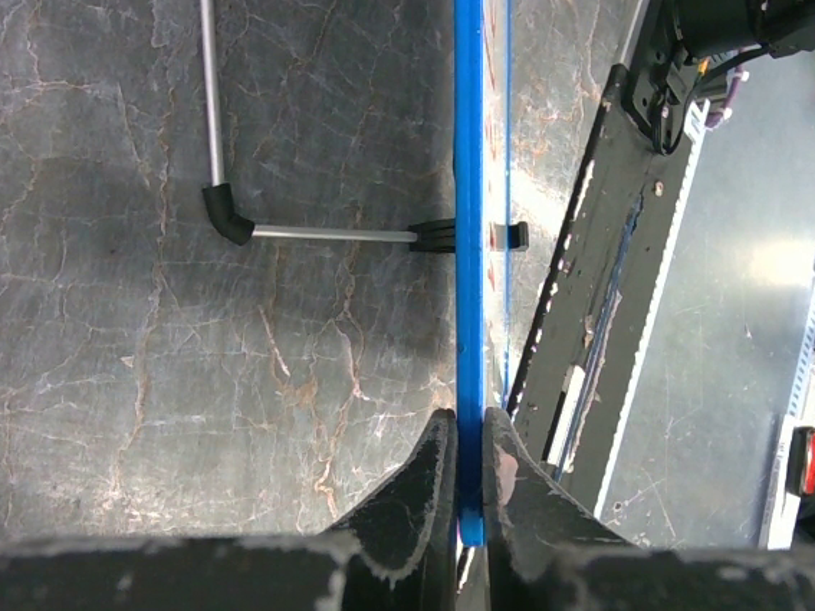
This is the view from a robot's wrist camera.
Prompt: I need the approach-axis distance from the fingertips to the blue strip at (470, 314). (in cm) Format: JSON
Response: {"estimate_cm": 0.7}

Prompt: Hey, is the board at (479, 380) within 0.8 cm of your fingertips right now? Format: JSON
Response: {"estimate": false}

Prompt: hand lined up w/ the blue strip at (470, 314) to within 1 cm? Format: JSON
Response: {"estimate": false}

